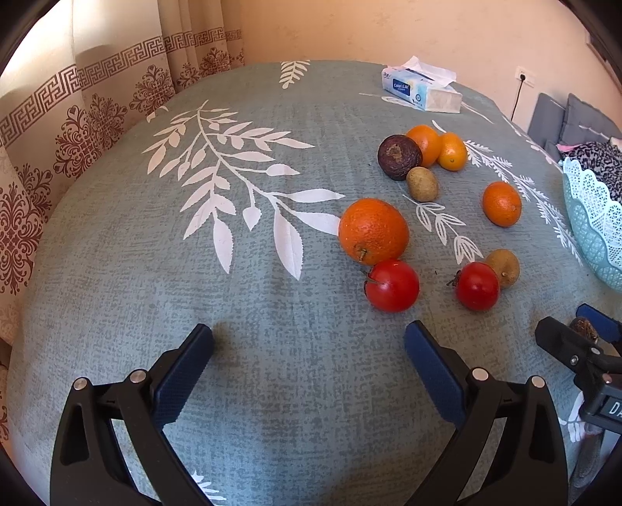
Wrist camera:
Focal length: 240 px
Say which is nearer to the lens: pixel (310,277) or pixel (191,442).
pixel (191,442)

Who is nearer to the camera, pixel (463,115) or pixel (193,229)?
pixel (193,229)

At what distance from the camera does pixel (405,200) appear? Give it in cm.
~17.1 cm

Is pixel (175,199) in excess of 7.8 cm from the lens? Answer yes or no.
yes

